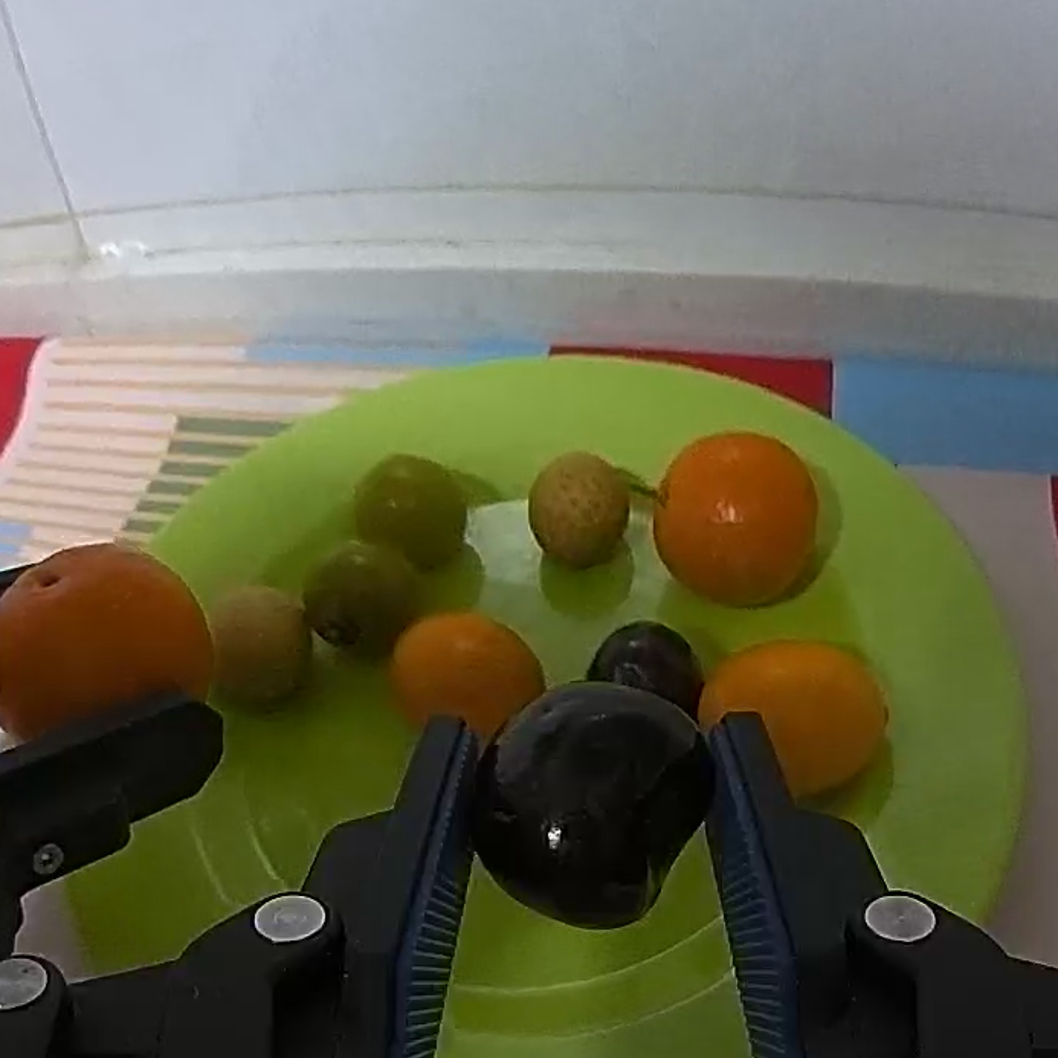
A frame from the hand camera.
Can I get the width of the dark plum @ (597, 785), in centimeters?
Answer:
2.6cm
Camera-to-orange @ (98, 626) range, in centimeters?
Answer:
13.4cm
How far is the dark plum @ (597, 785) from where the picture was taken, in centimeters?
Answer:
10.4cm
